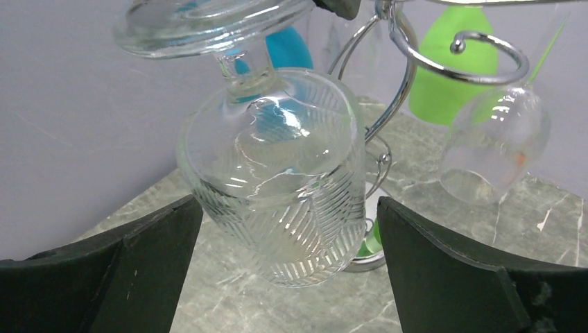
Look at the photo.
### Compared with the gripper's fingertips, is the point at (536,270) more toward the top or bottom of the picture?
bottom

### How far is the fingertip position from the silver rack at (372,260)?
approx. 28.6 cm

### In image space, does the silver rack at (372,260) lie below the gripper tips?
yes

